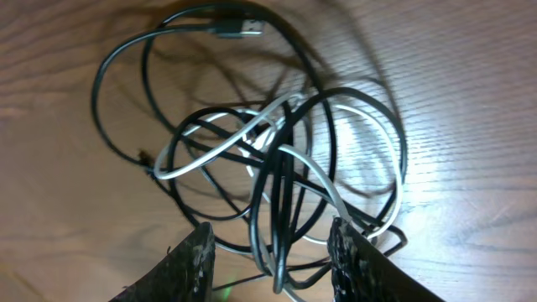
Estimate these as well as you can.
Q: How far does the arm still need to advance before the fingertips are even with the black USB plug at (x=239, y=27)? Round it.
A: I'd say 0.13m.
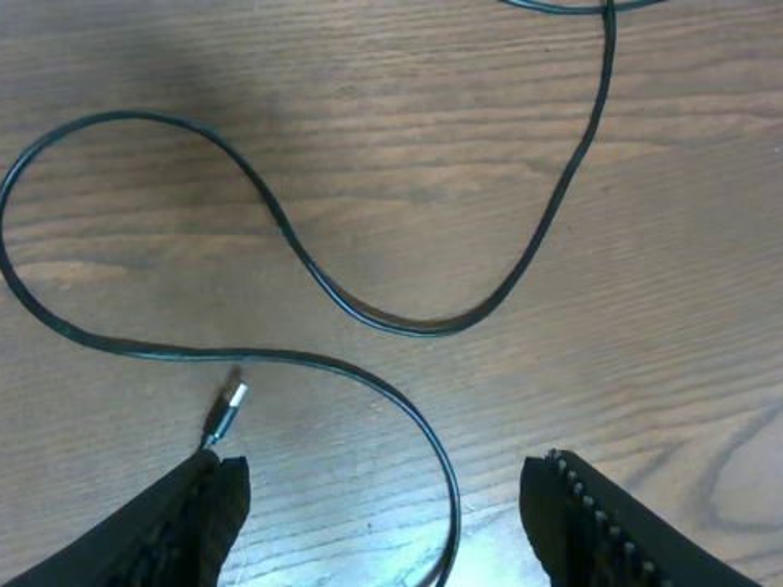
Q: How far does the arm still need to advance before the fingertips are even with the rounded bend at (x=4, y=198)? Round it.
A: I'd say 0.20m.
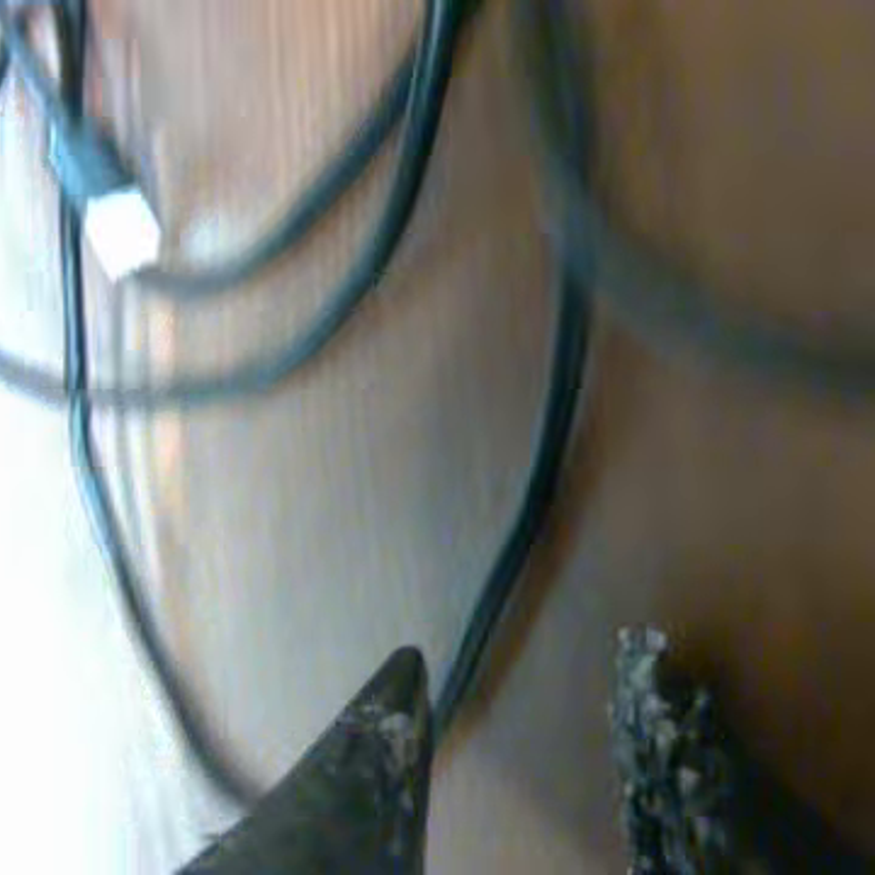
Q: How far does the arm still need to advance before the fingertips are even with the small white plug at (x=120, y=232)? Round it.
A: I'd say 0.13m.
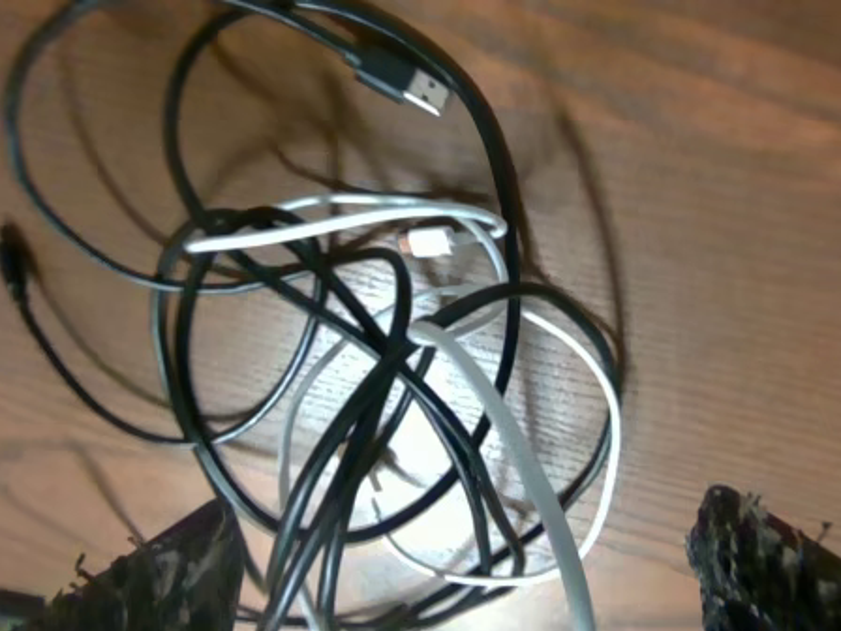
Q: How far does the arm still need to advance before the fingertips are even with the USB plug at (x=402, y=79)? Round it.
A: I'd say 0.15m.
